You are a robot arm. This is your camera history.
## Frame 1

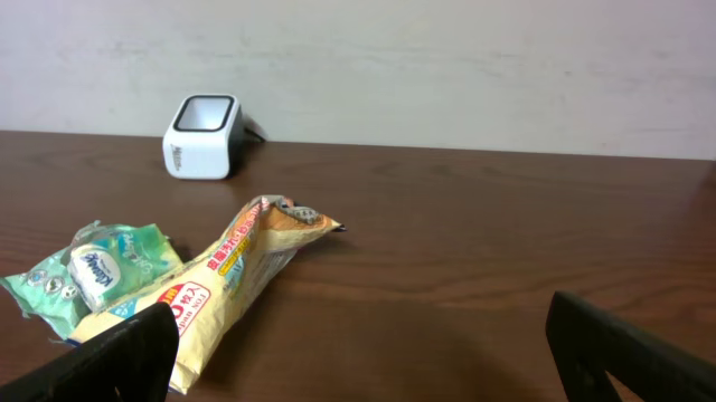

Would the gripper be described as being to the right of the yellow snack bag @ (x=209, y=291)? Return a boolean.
True
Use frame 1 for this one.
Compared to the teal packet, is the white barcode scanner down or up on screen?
Up.
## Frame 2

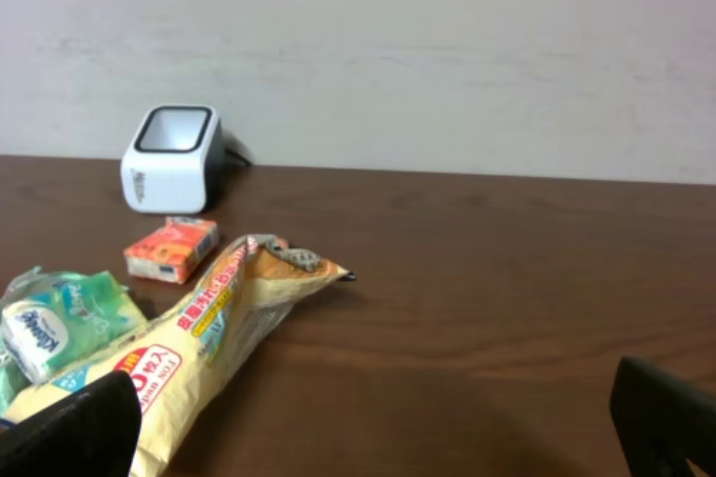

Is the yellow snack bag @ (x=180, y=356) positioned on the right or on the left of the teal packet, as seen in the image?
Right.
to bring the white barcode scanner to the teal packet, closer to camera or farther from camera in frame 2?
Closer.
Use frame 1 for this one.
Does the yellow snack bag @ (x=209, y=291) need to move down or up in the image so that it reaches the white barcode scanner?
Up.
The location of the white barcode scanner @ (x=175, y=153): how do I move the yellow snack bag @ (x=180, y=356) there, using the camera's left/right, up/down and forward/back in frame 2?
10.3 centimeters left, 14.8 centimeters up, 24.4 centimeters forward.
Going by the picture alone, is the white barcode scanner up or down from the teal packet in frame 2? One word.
Up.
